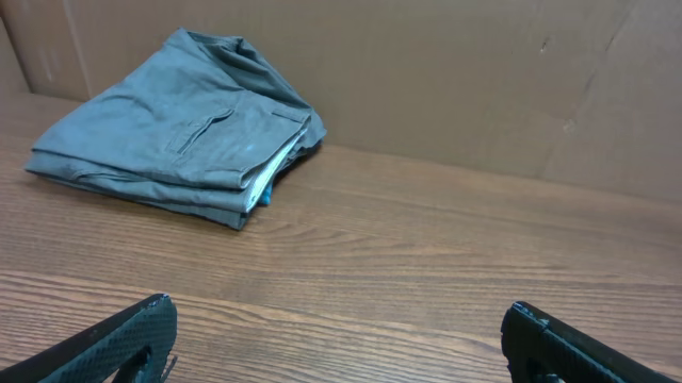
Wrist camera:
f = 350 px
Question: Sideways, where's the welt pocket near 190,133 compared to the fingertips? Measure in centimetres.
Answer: Just about 18.5 centimetres left.

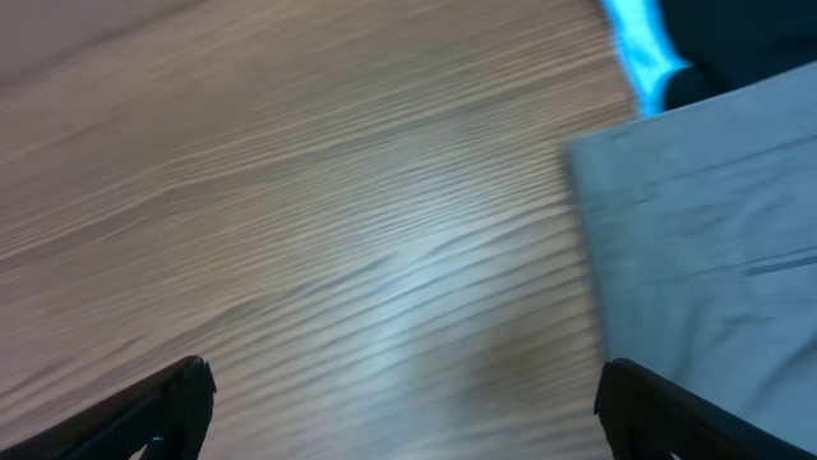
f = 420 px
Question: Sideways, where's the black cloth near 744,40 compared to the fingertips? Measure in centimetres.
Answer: Just about 20.1 centimetres right.

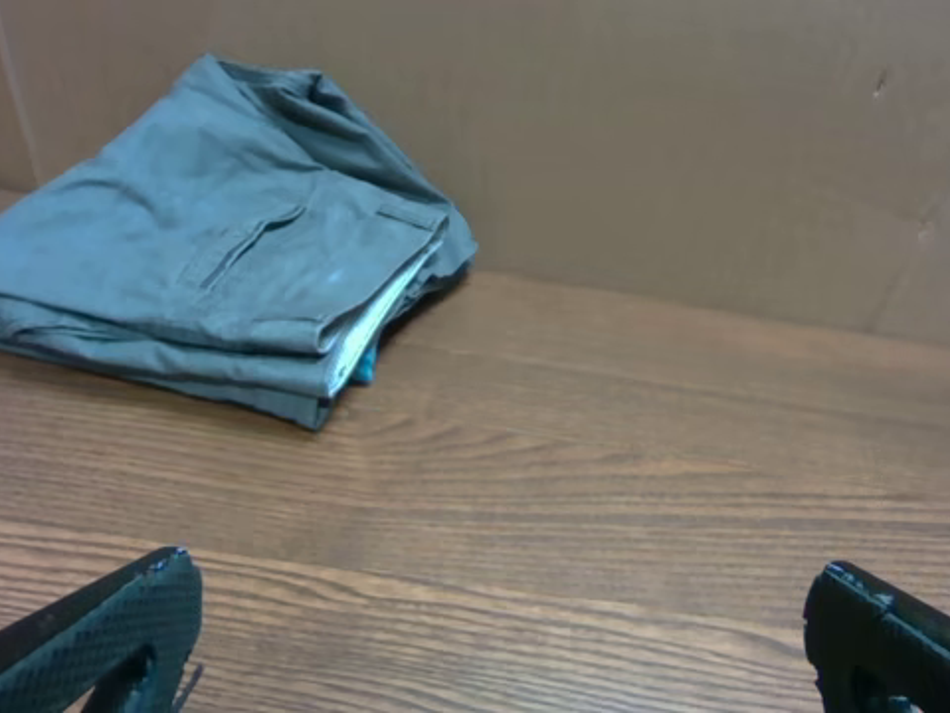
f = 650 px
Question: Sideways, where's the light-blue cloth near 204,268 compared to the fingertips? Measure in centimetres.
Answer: Just about 19.2 centimetres left.

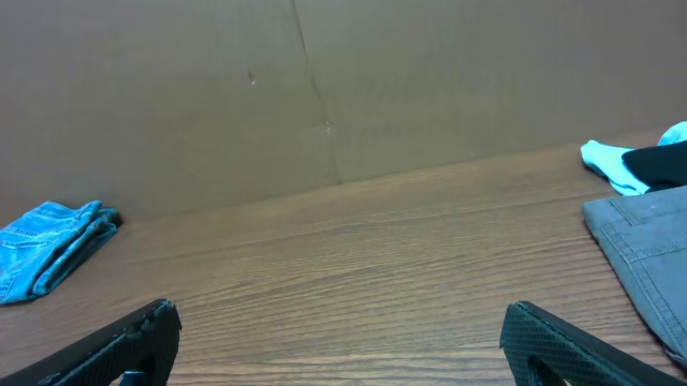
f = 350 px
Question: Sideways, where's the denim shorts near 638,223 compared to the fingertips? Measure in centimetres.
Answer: Just about 28.2 centimetres right.

